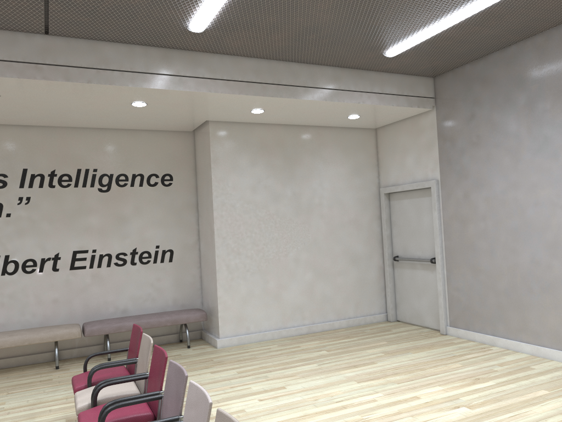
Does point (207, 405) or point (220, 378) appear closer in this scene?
point (207, 405)

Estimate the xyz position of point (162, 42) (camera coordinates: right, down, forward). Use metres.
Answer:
(-1.37, -1.95, 5.62)

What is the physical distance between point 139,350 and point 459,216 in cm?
497

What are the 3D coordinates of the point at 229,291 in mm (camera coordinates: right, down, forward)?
(-802, 1249, 7603)

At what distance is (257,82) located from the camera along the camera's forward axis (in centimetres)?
631

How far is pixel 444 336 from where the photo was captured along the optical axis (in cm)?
742

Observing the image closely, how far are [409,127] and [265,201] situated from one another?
2.71 metres

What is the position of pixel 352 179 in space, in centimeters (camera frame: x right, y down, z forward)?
(127, -56, 869)

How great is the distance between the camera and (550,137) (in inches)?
232

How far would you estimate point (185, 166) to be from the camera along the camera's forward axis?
8.27 metres

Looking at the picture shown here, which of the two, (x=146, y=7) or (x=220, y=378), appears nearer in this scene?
(x=146, y=7)

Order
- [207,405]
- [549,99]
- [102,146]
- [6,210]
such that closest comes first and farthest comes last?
1. [207,405]
2. [549,99]
3. [6,210]
4. [102,146]

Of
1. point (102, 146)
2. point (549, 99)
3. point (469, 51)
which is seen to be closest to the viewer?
point (549, 99)

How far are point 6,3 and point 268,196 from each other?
451cm

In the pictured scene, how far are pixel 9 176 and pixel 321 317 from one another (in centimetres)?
535

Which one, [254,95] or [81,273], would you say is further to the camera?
[81,273]

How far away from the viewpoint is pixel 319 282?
8.31m

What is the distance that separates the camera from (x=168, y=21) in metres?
5.09

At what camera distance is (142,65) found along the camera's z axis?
18.6 ft

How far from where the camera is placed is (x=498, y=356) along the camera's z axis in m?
6.20

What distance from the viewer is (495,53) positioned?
6.56 meters

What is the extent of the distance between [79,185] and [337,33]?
4533mm

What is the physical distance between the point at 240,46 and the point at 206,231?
125 inches
